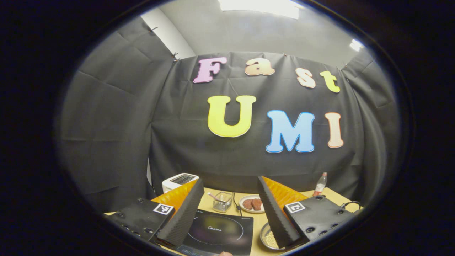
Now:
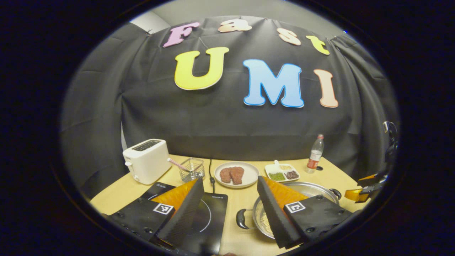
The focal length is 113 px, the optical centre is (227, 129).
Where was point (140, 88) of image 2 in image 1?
[171, 122]
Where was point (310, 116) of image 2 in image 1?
[318, 157]
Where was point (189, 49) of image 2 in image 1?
[219, 92]
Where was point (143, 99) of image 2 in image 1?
[175, 135]
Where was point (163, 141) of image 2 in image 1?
[197, 177]
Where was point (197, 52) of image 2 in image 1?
[228, 98]
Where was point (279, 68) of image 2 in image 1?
[296, 118]
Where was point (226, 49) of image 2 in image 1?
[254, 98]
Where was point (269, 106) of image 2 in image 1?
[286, 152]
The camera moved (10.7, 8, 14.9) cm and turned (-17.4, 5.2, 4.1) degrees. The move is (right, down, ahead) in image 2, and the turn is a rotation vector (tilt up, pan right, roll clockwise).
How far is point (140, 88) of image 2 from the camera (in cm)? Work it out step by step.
Same point in image 1: (171, 122)
Lens distortion: too large to triangulate
Depth by eye ≈ 61.8 cm
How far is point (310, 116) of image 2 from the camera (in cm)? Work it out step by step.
Same point in image 1: (318, 157)
Lens distortion: too large to triangulate
Depth by eye ≈ 59.7 cm
